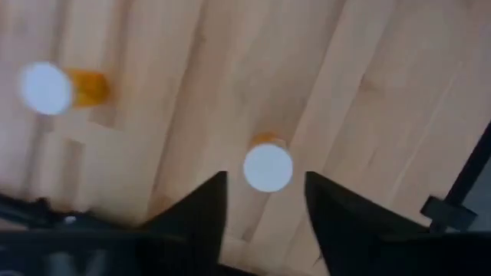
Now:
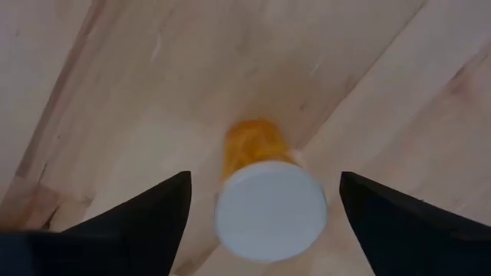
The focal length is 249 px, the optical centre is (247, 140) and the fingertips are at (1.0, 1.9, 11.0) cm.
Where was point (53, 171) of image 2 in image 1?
[168, 185]
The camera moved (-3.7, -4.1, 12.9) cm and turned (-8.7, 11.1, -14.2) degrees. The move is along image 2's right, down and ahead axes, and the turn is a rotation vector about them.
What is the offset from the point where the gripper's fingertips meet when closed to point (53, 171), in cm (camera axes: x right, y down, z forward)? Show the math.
Same point in image 1: (168, 185)
Lens distortion: small
Without the rotation = (168, 185) rotated by (8.7, -11.1, 14.2) degrees = (107, 121)
Shift in x = 107 - 53 = 54 px
Pixels from centre = 107 - 247 = -140 px
Depth = (focal length · move right - pixels from centre · move ahead) / shift = (249 · (-3.7) - (-140) · 12.9) / 54 = (-921.3 - (-1806)) / 54 = 884.7 / 54 = 16.4 cm
Right of the camera ≈ -12.9 cm
Down from the camera ≈ 2.1 cm
From the fingertips = (right, down, depth) - fingertips = (-12.9, 2.1, 16.4) - (1.0, 1.9, 11.0) = (-13.9, 0.2, 5.4) cm
Would closing now pinch that exact spot? no
